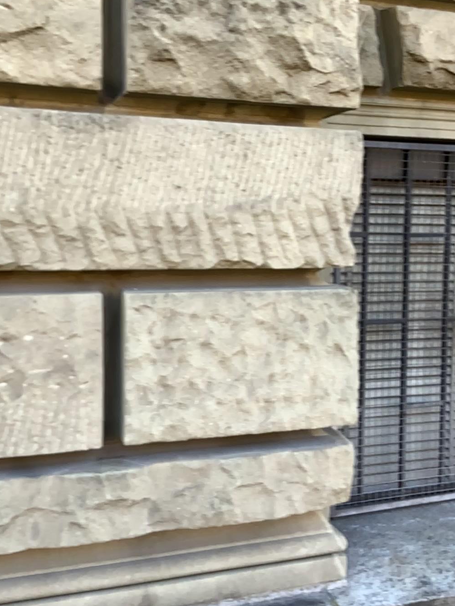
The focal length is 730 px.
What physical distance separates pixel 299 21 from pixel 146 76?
0.49 metres

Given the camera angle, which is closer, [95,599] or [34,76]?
[34,76]

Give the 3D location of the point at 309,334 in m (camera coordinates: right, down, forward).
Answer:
(0.26, 0.10, 2.26)

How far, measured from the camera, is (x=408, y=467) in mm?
3210

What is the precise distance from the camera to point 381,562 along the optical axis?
2588mm

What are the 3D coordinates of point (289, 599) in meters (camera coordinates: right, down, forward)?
(0.19, 0.92, 2.34)

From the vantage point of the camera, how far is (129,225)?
2.07m

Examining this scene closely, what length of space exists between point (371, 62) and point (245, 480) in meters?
1.58

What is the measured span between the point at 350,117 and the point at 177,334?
0.98 m

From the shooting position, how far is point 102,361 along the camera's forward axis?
2.11 metres

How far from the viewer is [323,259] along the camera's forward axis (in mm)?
2259

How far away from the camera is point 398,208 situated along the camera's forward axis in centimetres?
305

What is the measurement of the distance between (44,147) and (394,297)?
1706mm

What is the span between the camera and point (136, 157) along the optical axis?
2.06 m

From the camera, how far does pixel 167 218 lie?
2.10m

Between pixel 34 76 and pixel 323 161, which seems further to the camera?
pixel 323 161

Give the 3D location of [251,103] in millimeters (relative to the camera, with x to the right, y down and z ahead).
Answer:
(74, -605, 2170)

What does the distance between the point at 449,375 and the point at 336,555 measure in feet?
3.62

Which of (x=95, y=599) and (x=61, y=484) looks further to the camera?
(x=95, y=599)

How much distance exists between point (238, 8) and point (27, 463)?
1.43 meters

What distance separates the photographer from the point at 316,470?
2.33m
